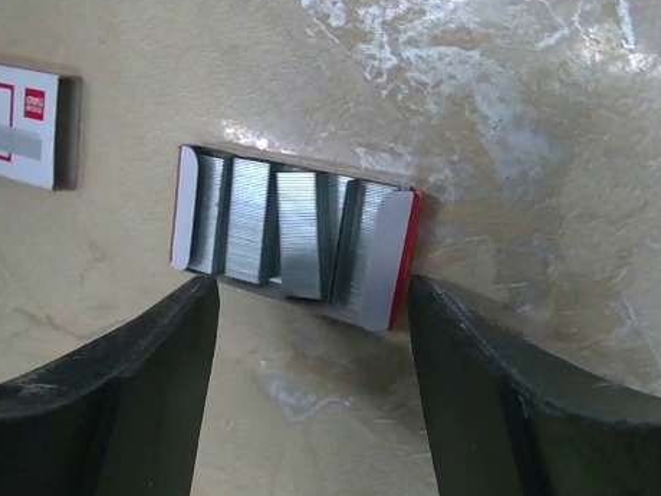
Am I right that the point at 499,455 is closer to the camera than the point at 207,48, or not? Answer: Yes
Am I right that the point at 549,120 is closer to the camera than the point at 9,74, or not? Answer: Yes
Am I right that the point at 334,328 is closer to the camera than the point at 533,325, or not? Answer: No
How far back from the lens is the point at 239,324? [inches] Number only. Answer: 7.2
